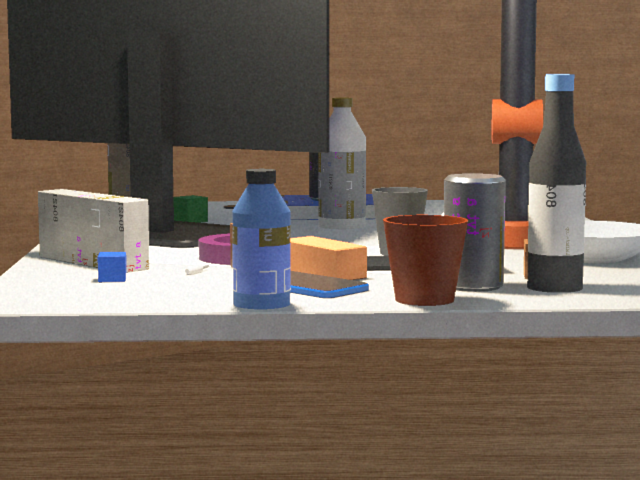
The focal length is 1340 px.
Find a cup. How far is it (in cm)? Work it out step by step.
Location: (425, 257)
Edge pixels: (389, 260), (460, 260)
Size in pixels = 460 - 389 = 71 px
Physical size ≈ 7.2 cm
Depth = focal length · physical size / size in pixels = 1340 · 7.2 / 71 = 135.9 cm
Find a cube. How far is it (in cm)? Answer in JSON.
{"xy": [191, 208], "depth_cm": 199.8}
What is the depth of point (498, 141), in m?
1.741
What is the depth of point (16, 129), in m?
1.972
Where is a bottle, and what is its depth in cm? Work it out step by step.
Location: (557, 196)
Edge pixels: (555, 292), (560, 74)
Size in pixels = √((560 - 555)² + (292 - 74)²) = 218 px
Physical size ≈ 23.2 cm
Depth = focal length · physical size / size in pixels = 1340 · 23.2 / 218 = 142.6 cm
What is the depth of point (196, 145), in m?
1.809
